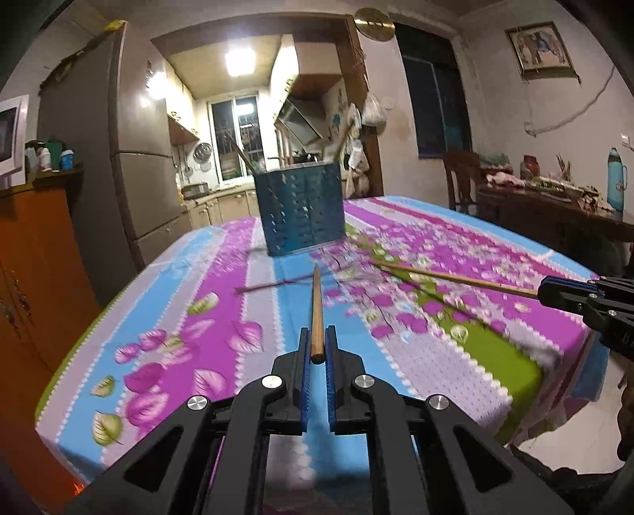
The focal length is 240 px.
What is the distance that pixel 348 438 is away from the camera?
0.376 ft

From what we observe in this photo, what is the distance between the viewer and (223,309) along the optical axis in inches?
10.45

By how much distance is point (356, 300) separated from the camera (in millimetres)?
249

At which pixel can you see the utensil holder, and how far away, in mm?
[301,209], 381 mm

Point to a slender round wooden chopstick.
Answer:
(316,313)

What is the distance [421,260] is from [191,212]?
179.0cm

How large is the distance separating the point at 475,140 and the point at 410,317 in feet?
8.20

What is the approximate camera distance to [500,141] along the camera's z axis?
5.065ft

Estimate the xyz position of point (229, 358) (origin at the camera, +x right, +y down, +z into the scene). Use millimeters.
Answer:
(-74, 76, 190)

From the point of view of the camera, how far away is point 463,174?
1.68 m

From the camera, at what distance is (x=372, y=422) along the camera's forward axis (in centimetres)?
6.2

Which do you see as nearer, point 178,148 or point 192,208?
point 192,208

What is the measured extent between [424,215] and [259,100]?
3.59 metres

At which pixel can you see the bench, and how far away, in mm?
[190,278], 369 mm

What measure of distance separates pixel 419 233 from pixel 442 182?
1706 millimetres

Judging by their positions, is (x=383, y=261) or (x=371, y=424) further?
(x=383, y=261)

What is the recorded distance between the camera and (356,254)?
0.36m

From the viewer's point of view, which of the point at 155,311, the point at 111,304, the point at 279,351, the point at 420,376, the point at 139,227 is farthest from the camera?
the point at 139,227

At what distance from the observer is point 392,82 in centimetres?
132.9

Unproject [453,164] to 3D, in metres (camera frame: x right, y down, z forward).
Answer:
(1.144, -0.877, 1.659)
